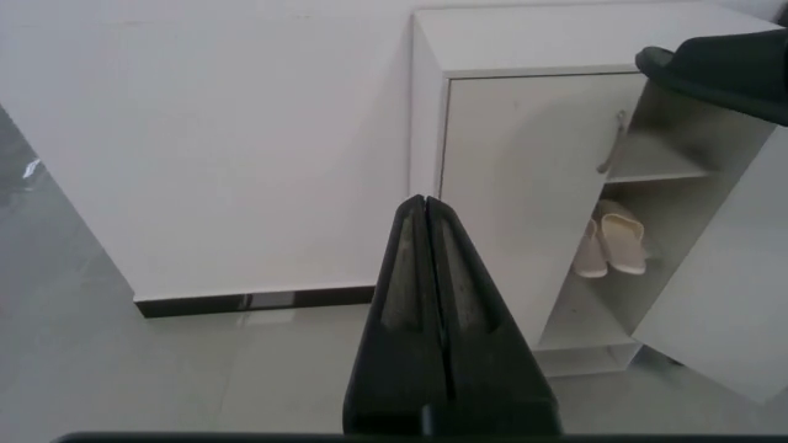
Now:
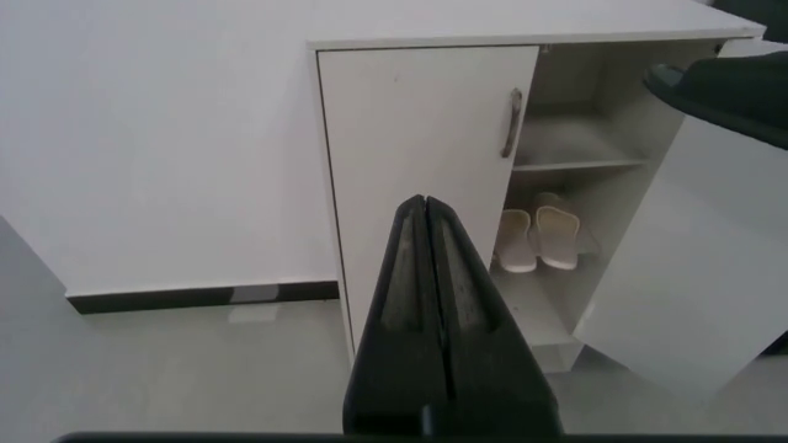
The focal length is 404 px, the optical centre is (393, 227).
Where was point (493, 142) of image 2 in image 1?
[593, 159]
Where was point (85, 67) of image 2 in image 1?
[185, 85]
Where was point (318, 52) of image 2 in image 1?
[451, 80]
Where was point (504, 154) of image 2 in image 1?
[601, 169]
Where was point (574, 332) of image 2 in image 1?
[634, 334]
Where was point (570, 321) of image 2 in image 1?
[629, 323]
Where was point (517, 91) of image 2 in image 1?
[623, 113]
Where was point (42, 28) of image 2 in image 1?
[152, 51]
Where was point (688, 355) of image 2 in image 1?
[754, 355]
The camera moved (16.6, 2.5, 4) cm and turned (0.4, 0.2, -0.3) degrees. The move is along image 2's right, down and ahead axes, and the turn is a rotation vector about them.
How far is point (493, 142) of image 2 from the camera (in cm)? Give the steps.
In image 1: (593, 159)
Lens distortion: small
Without the rotation = (593, 159) rotated by (-0.4, -0.2, 0.3) degrees = (591, 163)
Disparity in x = 591 − 493 = 98 px
Pixels from centre = 591 − 393 = 198 px
Depth = (focal length × move right − pixels from centre × move ahead) ÷ disparity = (404 × 16.6 − 198 × 4) ÷ 98 = (6706.4 − 792) ÷ 98 = 5914.4 ÷ 98 = 60.4 cm
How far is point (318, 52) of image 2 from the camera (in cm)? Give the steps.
In image 1: (451, 80)
Lens distortion: small
Without the rotation = (451, 80) rotated by (-0.4, -0.2, 0.3) degrees = (450, 84)
Disparity in x = 450 − 318 = 132 px
Pixels from centre = 450 − 393 = 57 px
Depth = (focal length × move right − pixels from centre × move ahead) ÷ disparity = (404 × 16.6 − 57 × 4) ÷ 132 = (6706.4 − 228) ÷ 132 = 6478.4 ÷ 132 = 49.1 cm
